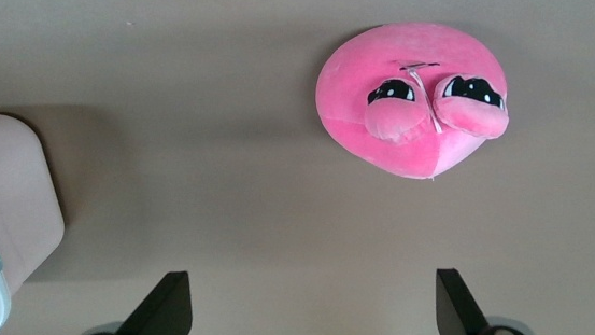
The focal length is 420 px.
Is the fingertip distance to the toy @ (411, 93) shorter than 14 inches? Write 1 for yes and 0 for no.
1
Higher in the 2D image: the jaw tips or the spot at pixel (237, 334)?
the jaw tips
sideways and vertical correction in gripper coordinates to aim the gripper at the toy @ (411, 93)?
2.5 inches to the right, then 2.6 inches up
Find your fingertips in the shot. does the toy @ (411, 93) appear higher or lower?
higher
